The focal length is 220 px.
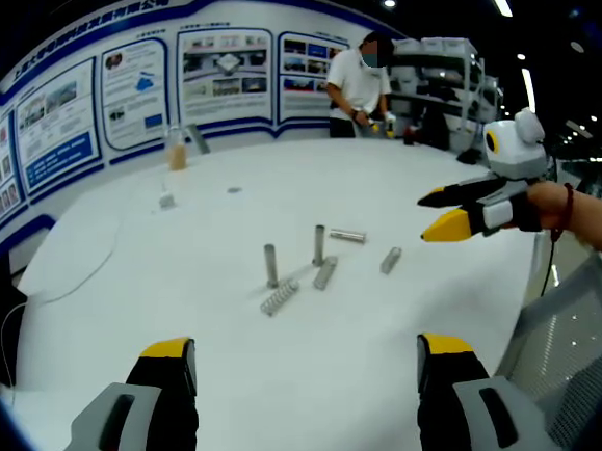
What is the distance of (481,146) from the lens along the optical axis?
6.117ft

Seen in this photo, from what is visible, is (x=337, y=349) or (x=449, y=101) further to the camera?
(x=449, y=101)

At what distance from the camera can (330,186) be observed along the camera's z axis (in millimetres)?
551

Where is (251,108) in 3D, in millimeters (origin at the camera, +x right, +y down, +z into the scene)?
(-509, -1205, 1999)

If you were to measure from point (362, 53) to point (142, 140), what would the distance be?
201.7 cm

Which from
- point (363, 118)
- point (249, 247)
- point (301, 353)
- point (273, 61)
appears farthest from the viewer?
point (273, 61)

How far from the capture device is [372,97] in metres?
1.387

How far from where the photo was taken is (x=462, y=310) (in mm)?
211

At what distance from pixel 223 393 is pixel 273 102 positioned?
2433 millimetres

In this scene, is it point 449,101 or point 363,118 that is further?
point 449,101

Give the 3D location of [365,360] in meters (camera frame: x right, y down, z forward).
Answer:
(0.061, 0.127, 0.174)

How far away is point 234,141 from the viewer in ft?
6.888

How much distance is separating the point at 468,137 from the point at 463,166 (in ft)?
3.909

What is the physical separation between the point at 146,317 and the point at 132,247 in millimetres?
184

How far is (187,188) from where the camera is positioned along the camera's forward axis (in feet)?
1.829

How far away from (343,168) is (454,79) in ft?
11.770

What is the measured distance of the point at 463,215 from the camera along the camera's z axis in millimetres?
157

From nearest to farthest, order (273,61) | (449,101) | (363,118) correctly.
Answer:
(363,118) < (449,101) < (273,61)

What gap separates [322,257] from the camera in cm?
31.2

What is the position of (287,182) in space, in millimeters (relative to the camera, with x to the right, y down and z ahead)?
(-36, -115, 577)

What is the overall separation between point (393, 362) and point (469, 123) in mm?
3301

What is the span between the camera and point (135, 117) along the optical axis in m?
1.429
